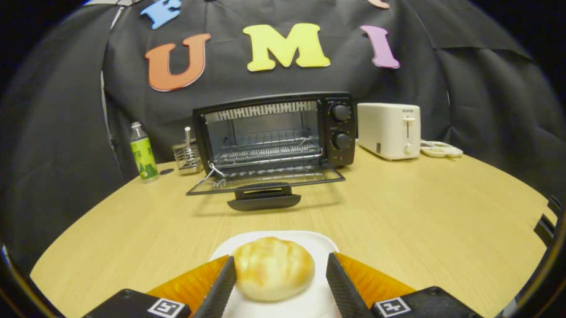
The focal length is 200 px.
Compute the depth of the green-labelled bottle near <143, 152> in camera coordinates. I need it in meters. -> About 0.490 m.
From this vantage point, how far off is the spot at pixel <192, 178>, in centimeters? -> About 50.2 cm.
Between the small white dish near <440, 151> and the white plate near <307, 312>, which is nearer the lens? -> the white plate
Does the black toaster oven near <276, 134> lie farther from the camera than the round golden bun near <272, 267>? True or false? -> true
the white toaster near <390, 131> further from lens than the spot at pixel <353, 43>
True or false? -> false
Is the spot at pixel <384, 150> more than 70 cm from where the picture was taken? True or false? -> false
